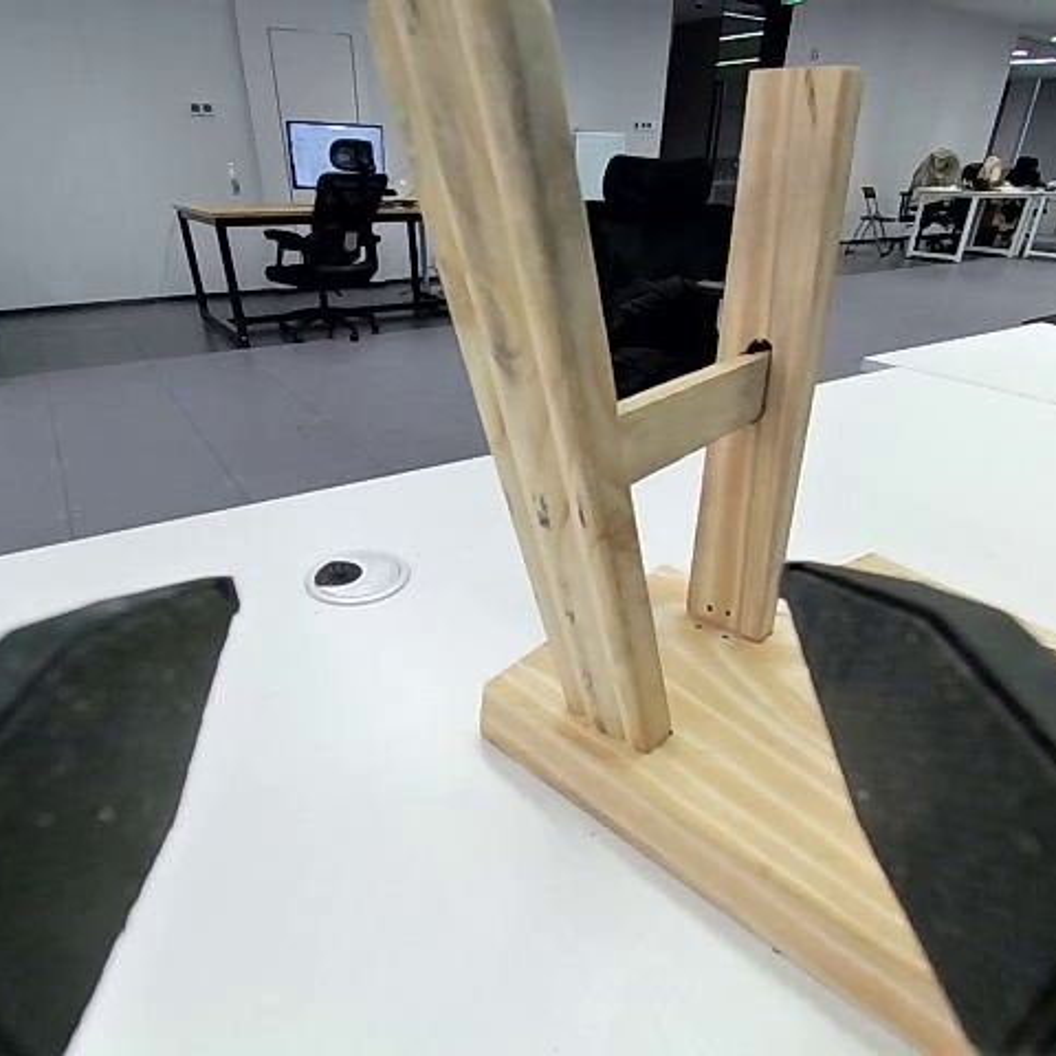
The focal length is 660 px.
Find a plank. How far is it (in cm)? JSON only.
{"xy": [801, 111], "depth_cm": 20.7}
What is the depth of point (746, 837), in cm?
21.5
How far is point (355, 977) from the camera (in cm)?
21.1
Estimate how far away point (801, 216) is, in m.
0.222
